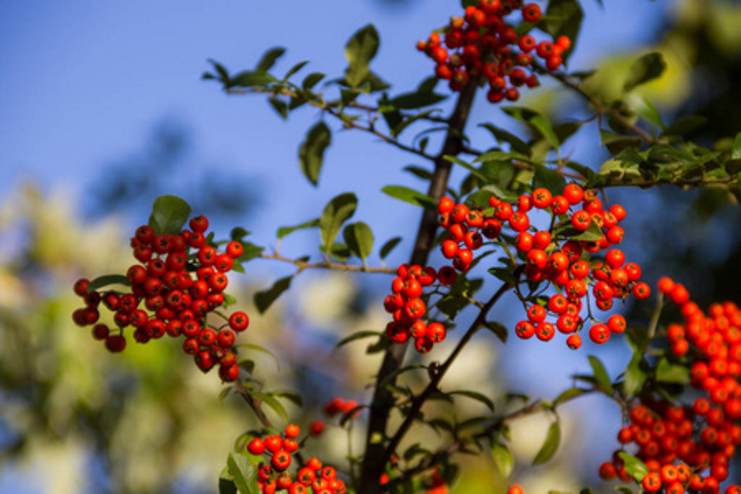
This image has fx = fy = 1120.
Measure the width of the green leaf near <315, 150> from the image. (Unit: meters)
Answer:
0.010
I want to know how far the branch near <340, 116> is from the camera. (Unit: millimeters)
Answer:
434
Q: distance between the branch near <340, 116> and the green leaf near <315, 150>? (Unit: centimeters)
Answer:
5.1
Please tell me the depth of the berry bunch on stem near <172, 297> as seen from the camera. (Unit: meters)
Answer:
0.370
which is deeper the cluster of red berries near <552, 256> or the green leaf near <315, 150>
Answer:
green leaf
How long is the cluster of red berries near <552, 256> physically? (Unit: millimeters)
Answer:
70
